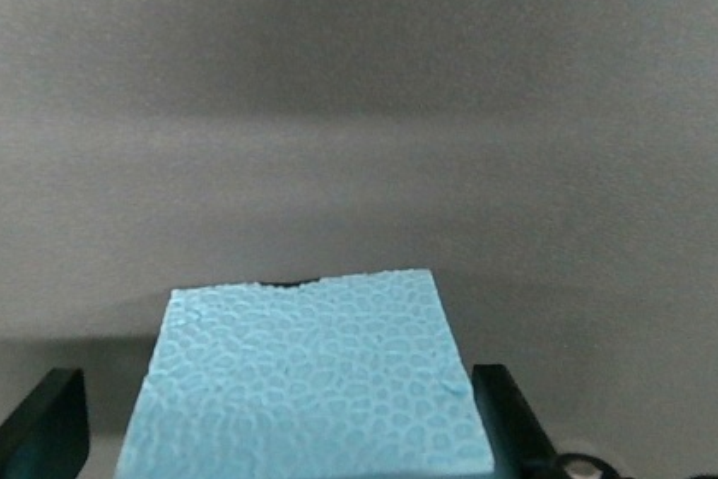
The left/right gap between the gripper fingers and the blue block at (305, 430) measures 0.007 metres to the right.
